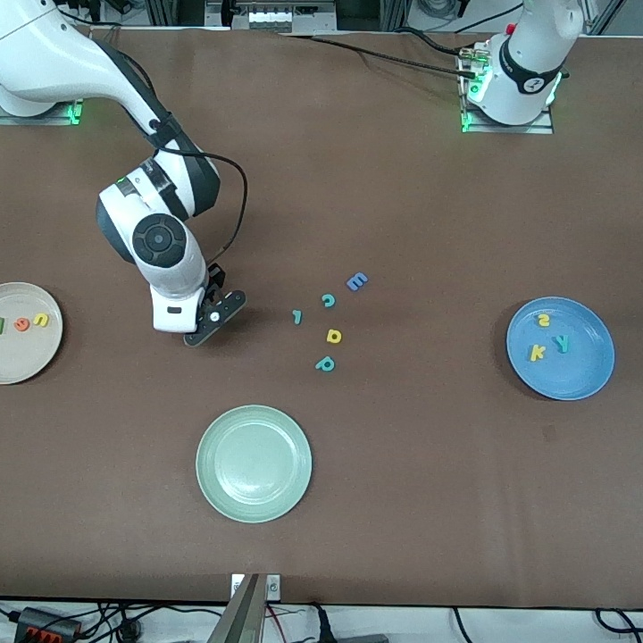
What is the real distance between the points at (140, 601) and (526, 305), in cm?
87.5
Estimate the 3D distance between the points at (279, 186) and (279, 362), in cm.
37.8
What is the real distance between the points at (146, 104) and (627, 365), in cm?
96.6
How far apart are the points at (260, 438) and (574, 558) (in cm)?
56.5
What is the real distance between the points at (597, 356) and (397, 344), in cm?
37.2
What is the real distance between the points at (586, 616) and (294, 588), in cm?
48.1
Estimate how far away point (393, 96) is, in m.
1.282
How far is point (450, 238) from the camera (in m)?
1.175
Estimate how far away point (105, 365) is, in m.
1.091
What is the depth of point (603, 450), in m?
1.039
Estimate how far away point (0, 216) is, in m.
1.191
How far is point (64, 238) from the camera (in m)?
1.172
